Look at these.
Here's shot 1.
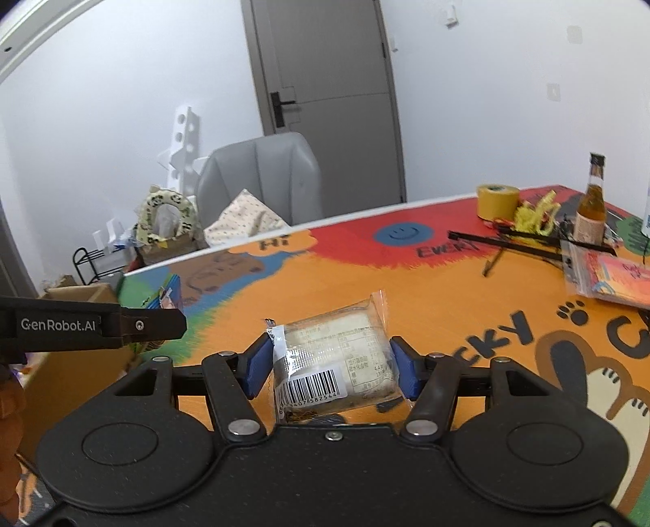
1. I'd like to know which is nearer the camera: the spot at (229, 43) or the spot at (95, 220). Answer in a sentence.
The spot at (229, 43) is closer to the camera.
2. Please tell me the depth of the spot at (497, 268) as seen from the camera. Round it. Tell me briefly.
35 centimeters, roughly.
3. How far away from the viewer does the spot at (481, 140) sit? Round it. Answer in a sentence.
Its depth is about 103 centimeters.
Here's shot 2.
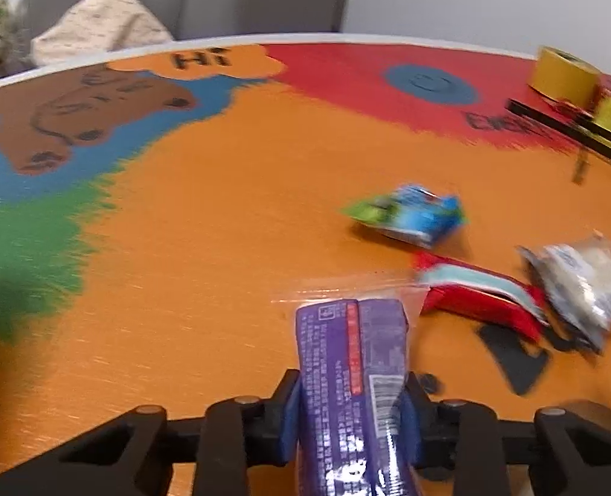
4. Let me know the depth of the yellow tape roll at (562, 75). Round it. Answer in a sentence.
I'd say 42 centimeters.
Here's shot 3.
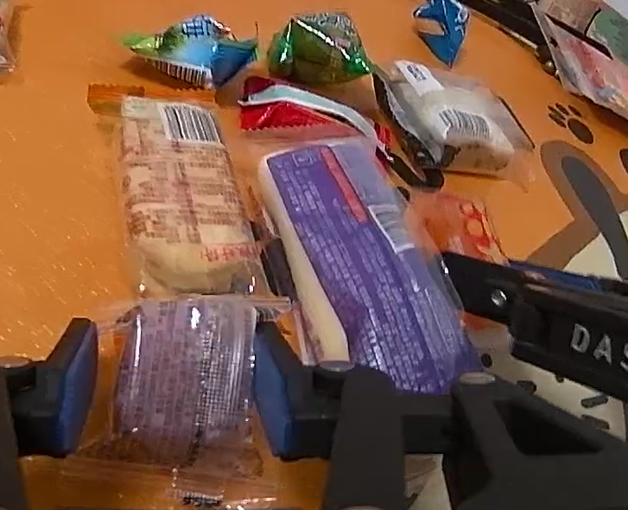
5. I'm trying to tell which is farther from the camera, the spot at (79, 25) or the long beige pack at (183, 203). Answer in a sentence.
I'd go with the spot at (79, 25).
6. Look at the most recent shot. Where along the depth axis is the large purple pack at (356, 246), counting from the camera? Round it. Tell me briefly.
About 20 centimeters from the camera.
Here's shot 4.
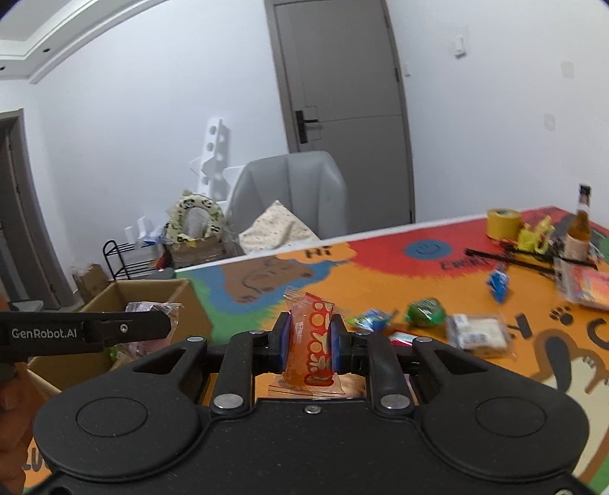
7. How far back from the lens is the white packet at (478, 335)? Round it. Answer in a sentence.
That's 26 centimeters.
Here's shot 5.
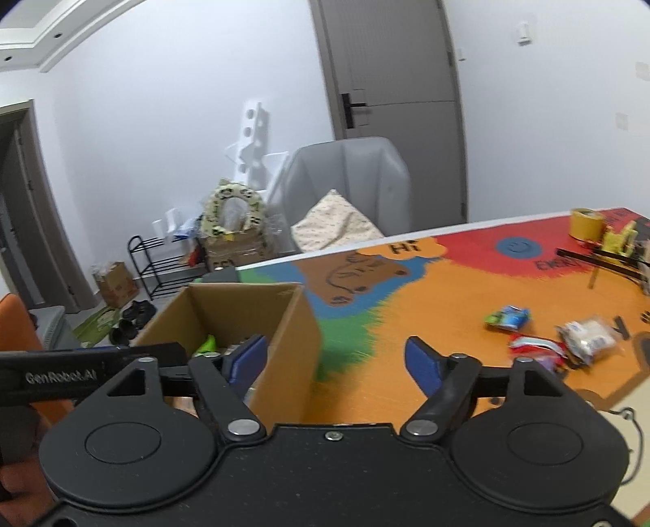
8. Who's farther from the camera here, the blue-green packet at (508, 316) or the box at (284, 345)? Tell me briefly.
the blue-green packet
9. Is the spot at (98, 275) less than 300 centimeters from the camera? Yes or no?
Yes
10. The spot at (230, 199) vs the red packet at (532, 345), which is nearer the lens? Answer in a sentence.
Pretty sure it's the red packet at (532, 345).
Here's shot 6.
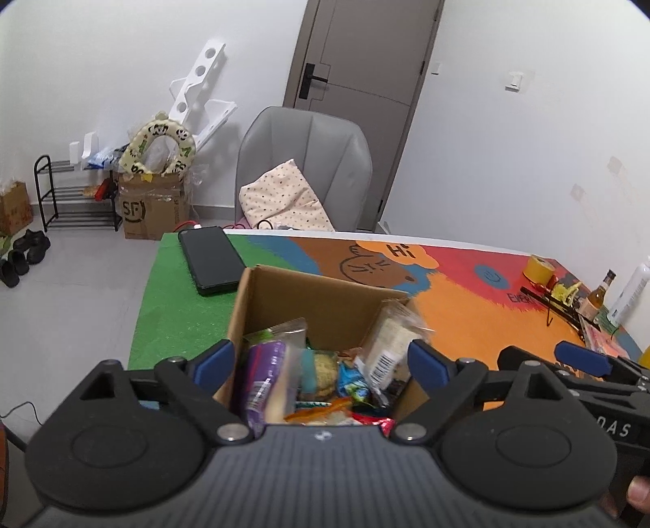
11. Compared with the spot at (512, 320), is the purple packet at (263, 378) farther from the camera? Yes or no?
No
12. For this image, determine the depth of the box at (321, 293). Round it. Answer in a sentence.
That's 27 centimeters.
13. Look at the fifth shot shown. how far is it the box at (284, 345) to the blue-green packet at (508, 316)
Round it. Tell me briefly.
About 25 centimeters apart.
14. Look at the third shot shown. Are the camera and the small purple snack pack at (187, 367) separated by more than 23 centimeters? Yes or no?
No
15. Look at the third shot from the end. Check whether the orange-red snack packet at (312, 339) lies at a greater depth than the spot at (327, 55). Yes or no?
No
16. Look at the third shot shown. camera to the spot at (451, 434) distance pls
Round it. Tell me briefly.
Looks like 10 centimeters.
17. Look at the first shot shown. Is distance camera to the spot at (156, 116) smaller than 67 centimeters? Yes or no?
No
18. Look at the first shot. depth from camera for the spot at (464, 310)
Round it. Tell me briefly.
Looks like 29 centimeters.
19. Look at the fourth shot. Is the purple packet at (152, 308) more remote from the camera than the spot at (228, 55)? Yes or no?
No
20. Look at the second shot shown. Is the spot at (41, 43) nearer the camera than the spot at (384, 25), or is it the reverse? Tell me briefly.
The spot at (41, 43), by the look of it.
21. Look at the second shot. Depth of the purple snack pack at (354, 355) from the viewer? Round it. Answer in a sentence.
Its depth is about 14 centimeters.
